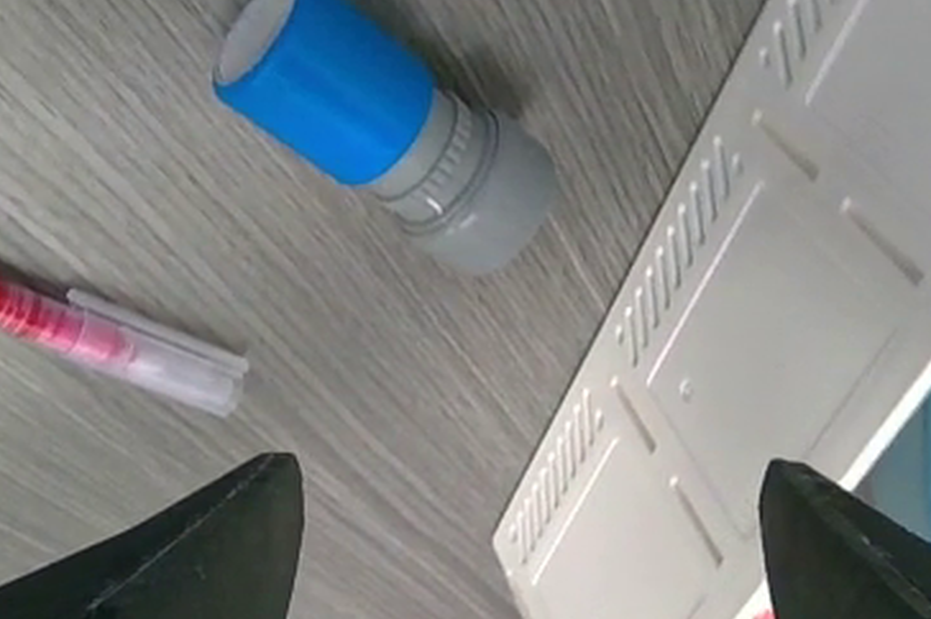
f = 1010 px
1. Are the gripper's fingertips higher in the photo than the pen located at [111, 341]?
no
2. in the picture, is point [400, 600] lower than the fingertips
yes
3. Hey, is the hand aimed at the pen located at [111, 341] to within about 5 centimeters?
no
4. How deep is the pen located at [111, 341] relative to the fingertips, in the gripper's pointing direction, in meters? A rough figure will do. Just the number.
0.06
